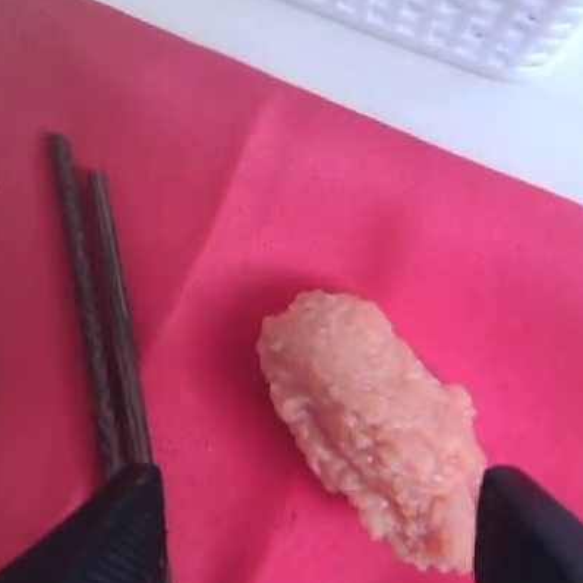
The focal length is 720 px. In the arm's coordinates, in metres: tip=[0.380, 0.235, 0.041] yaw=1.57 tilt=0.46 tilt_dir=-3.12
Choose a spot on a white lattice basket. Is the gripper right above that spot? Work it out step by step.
White lattice basket: pixel (504, 37)
Going straight down, the gripper lands at: (321, 485)
Error right in the picture ≈ 0.042 m
Error up in the picture ≈ 0.107 m
Picture right, in the arm's axes = (cos(yaw), sin(yaw)) = (cos(1.57), sin(1.57)) = (0.001, 1.000)
Picture up, in the arm's axes = (-sin(yaw), cos(yaw)) = (-1.000, 0.001)
Move = error right * picture right + error up * picture up = 0.042 * (0.001, 1.000) + 0.107 * (-1.000, 0.001) = (-0.107, 0.042) m
Goal = tip + move = (0.380, 0.235) + (-0.107, 0.042) = (0.273, 0.277) m
Distance to move = sqrt((-0.107)^2 + 0.042^2) = 0.115 m
Lined up (within 0.02 m)? 0.115 >= 0.02, so no
